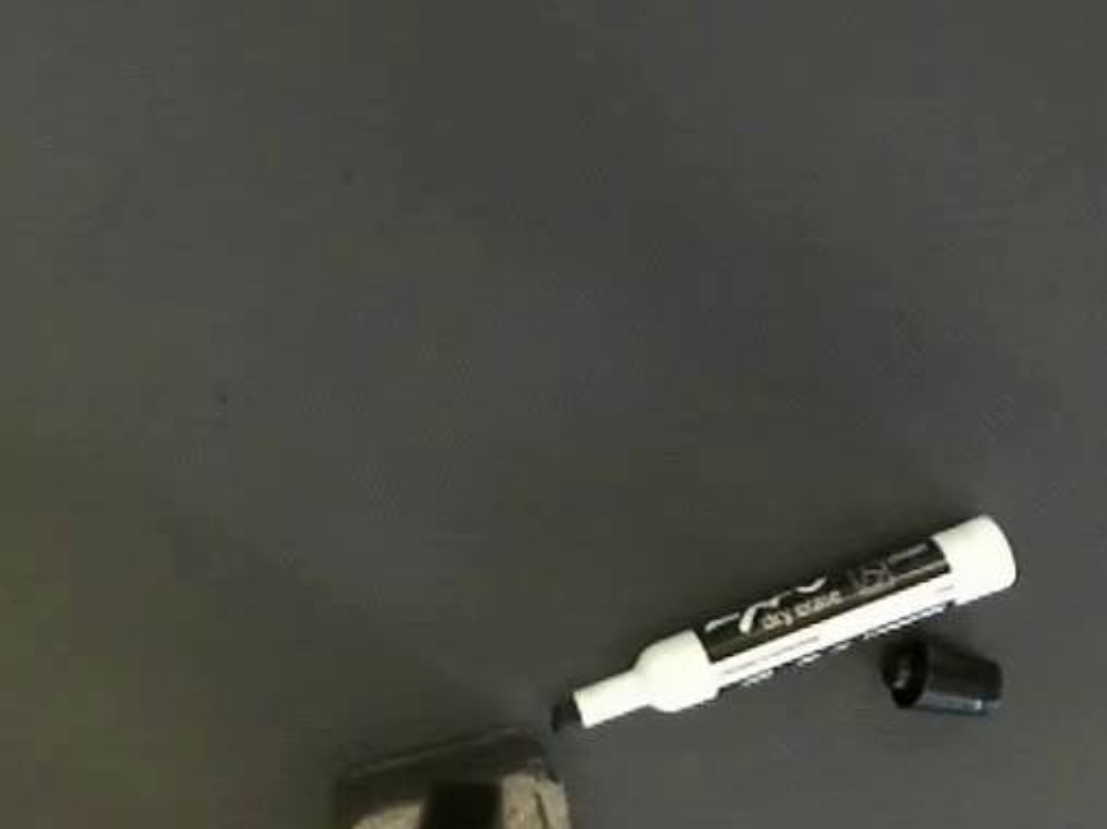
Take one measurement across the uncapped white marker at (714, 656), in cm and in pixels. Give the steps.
Actual size ≈ 12.2 cm
Edge pixels: (553, 717), (1010, 546)
Apparent size = √((1010 - 553)² + (717 - 546)²) = 488 px
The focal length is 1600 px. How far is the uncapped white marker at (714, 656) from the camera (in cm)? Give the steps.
Distance from the camera = focal length × actual size / apparent size = 1600 × 12.2 / 488 = 40.0 cm
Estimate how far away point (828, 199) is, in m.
0.364
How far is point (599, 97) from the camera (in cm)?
34.4
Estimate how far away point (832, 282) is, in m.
0.370
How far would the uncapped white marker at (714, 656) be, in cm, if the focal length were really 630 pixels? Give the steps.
Distance from the camera = focal length × actual size / apparent size = 630 × 12.2 / 488 = 15.8 cm
